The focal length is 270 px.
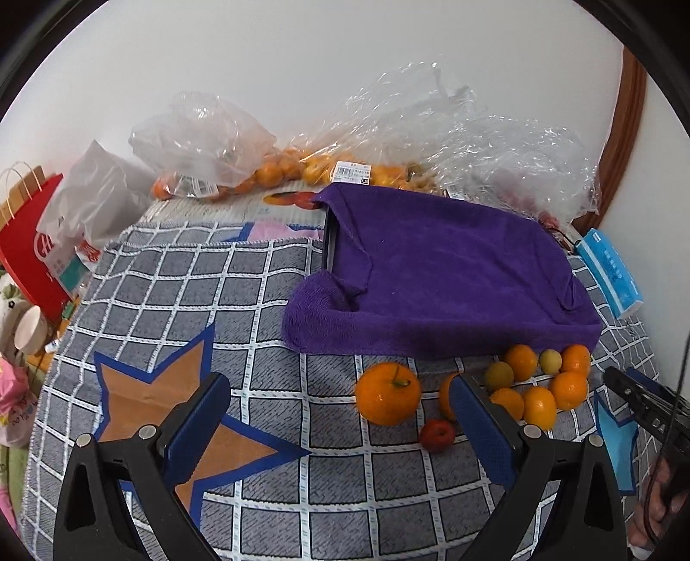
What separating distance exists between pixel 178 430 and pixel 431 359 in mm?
185

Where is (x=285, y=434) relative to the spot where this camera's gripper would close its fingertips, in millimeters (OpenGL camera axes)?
(-35, -51, -22)

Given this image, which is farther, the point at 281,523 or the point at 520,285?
the point at 520,285

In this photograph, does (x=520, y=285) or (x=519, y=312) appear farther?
(x=520, y=285)

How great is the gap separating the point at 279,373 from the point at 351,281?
0.11 m

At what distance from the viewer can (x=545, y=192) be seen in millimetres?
296

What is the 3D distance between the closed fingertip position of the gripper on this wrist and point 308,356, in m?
0.07

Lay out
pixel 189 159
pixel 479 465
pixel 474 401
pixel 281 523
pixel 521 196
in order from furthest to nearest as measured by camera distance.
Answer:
pixel 521 196 > pixel 189 159 > pixel 479 465 > pixel 281 523 > pixel 474 401

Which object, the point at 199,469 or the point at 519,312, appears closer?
the point at 199,469

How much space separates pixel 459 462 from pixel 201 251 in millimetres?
310

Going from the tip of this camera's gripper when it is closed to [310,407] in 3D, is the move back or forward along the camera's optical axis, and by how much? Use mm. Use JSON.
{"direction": "forward", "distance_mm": 38}

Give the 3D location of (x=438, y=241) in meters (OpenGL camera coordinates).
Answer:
(0.119, 0.071, -0.302)

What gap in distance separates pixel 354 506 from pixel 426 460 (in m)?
0.06

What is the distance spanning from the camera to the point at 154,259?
0.24 meters

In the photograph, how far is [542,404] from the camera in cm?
15.4

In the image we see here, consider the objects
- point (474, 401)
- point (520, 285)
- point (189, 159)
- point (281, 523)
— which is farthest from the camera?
point (520, 285)

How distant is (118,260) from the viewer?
0.774ft

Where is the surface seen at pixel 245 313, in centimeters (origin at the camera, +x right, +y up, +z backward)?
(-8.0, -1.2, -21.3)

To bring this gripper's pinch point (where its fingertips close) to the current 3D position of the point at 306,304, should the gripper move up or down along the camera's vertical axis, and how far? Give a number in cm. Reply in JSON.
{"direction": "up", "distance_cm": 3.1}

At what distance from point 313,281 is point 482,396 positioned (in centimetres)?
13.7

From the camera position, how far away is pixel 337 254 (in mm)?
261

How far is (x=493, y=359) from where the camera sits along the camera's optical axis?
20.3 cm

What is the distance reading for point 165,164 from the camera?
0.697ft

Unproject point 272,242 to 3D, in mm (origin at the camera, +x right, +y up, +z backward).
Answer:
(-73, 62, -275)

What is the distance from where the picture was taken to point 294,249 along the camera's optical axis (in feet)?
0.86

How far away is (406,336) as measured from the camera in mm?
187

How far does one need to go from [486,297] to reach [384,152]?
25.2 centimetres
